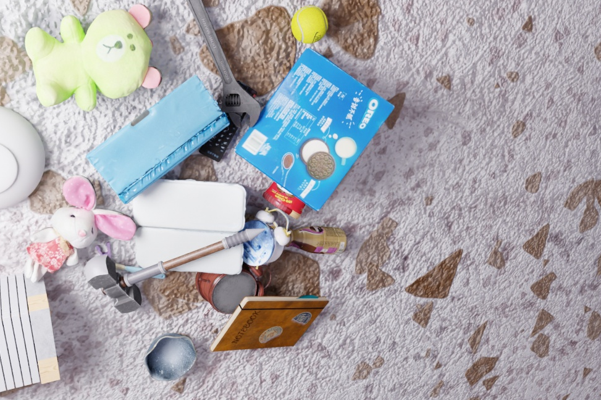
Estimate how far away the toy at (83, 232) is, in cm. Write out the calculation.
Endpoints: (23, 274), (135, 224)
Real span ≈ 21.1 cm
Apparent span = √((135 − 23)² + (274 − 224)²) = 123 px
Focal length ≈ 570 px
Distance = focal length × real span ÷ apparent span = 570 × 21.1 ÷ 123 = 97.8 cm
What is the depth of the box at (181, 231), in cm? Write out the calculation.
Endpoints: (131, 209), (246, 209)
Real span ≈ 21.3 cm
Apparent span = 246 − 131 = 115 px
Distance = focal length × real span ÷ apparent span = 570 × 21.3 ÷ 115 = 105.6 cm
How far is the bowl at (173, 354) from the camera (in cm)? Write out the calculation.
Endpoints: (144, 357), (196, 357)
Real span ≈ 10.6 cm
Apparent span = 196 − 144 = 52 px
Distance = focal length × real span ÷ apparent span = 570 × 10.6 ÷ 52 = 116.2 cm
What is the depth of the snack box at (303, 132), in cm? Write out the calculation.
Endpoints: (351, 76), (275, 182)
Real span ≈ 24.2 cm
Apparent span = √((351 − 275)² + (182 − 76)²) = 130 px
Distance = focal length × real span ÷ apparent span = 570 × 24.2 ÷ 130 = 106.1 cm
